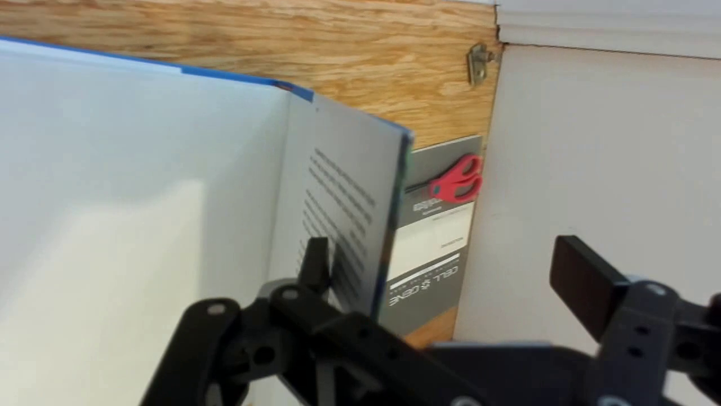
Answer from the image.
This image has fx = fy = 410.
From where the camera sits, does the pages at (112, 180) lie nearer than the spot at (448, 171)? Return a boolean. -> True
From where the camera sits, does the spot at (49, 61) lie nearer than the spot at (592, 378)? Return a boolean. -> False
From where the camera sits, does the spot at (145, 265) lie nearer than the spot at (544, 388)? Return a boolean. -> False
